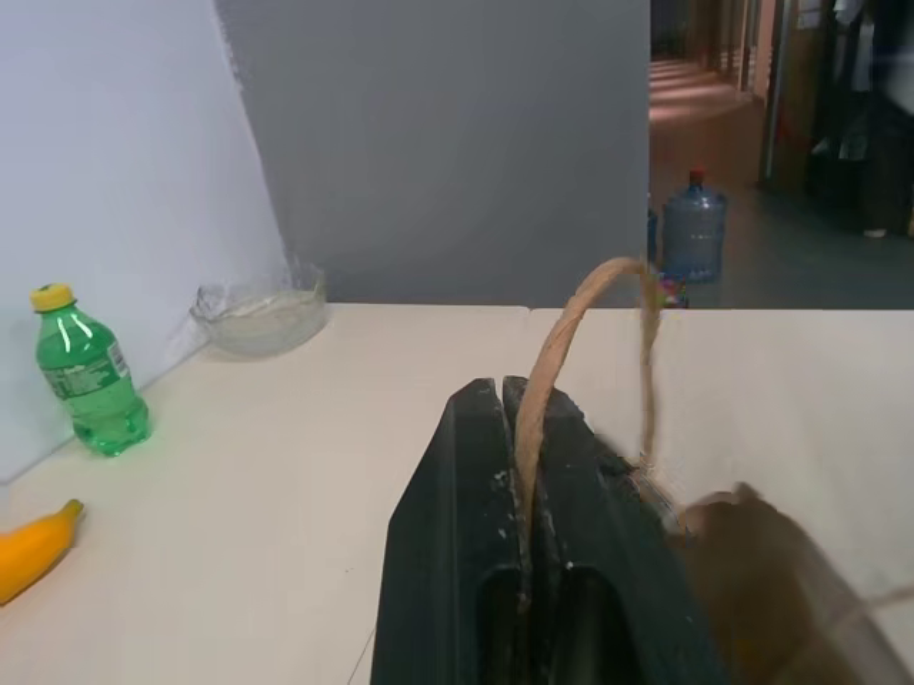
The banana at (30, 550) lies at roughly 39.0cm from the camera.
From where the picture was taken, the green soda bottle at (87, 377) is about 49.2cm away.
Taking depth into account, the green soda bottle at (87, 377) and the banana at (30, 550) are 15.6cm apart.
